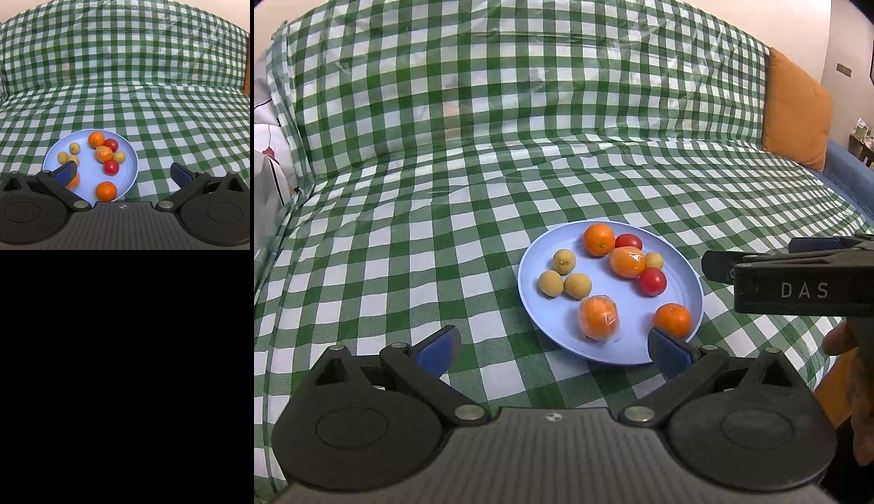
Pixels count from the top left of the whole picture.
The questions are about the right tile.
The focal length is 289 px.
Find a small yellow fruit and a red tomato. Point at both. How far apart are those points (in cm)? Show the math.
Small yellow fruit: pixel (655, 261), depth: about 32.4 cm
Red tomato: pixel (629, 241), depth: about 34.3 cm
Offset across the image: about 3.5 cm
Depth offset = 34.3 - 32.4 = 1.9 cm
Straight-line distance = sqrt(offset across the image^2 + depth offset^2) = sqrt(3.5^2 + 1.9^2) = 4.0 cm
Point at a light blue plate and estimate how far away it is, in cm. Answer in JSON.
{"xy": [688, 271], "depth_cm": 31.5}
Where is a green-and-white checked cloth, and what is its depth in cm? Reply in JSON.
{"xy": [447, 194], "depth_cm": 43.1}
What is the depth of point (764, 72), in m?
0.69
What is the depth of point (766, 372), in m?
0.07
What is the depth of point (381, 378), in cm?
7.8
